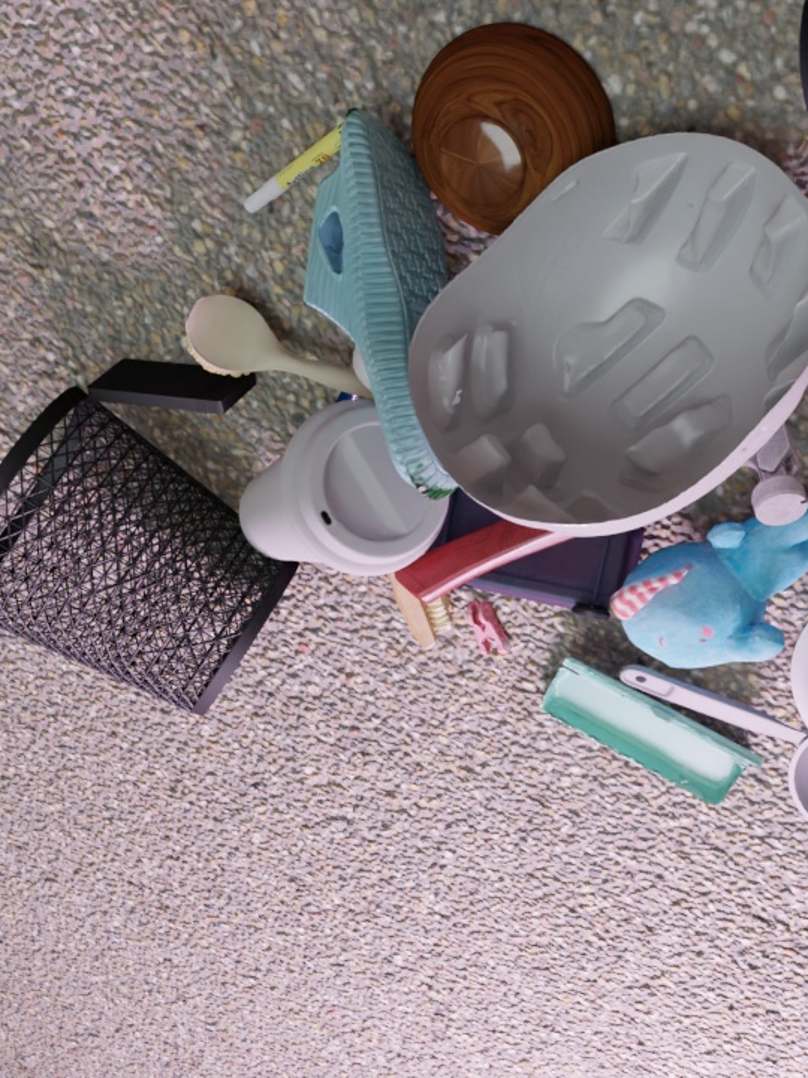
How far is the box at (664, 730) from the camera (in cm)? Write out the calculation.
Opposite edges: (552, 681), (737, 780)
Physical size parallel to the image plane ≈ 18.2 cm
Apparent size = √((737 − 552)² + (780 − 681)²) = 210 px
Focal length ≈ 1370 px
Depth = focal length × physical size ÷ apparent size = 1370 × 18.2 ÷ 210 = 118.7 cm
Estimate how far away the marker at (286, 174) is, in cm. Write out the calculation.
Opposite edges: (245, 209), (341, 132)
Physical size parallel to the image plane ≈ 9.2 cm
Apparent size = √((341 − 245)² + (209 − 132)²) = 123 px
Depth = focal length × physical size ÷ apparent size = 1370 × 9.2 ÷ 123 = 102.5 cm
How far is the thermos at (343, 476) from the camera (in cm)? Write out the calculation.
Opposite edges: (245, 537), (382, 429)
Physical size parallel to the image plane ≈ 13.8 cm
Apparent size = √((382 − 245)² + (537 − 429)²) = 174 px
Depth = focal length × physical size ÷ apparent size = 1370 × 13.8 ÷ 174 = 108.7 cm
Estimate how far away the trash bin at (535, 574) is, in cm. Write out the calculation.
Opposite edges: (439, 532), (627, 575)
Physical size parallel to the image plane ≈ 15.3 cm
Apparent size = √((627 − 439)² + (575 − 532)²) = 193 px
Depth = focal length × physical size ÷ apparent size = 1370 × 15.3 ÷ 193 = 108.6 cm
